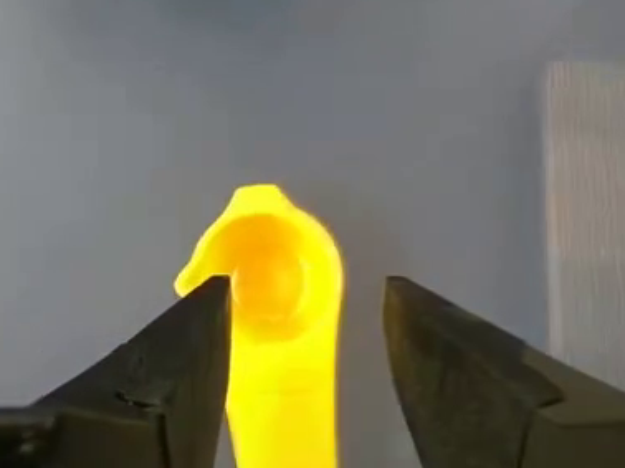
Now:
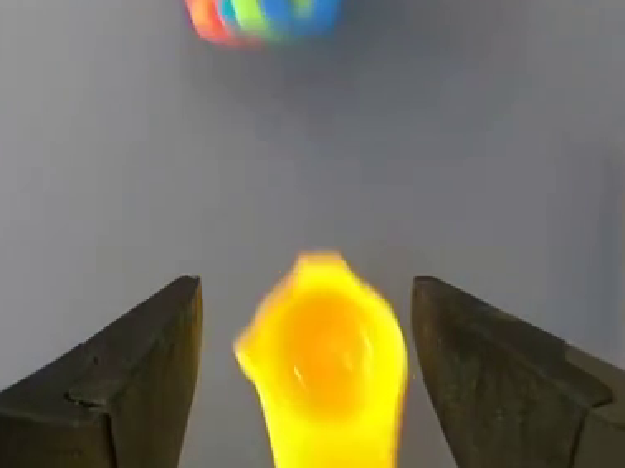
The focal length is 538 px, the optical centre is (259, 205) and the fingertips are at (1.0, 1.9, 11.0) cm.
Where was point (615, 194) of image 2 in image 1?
[531, 118]
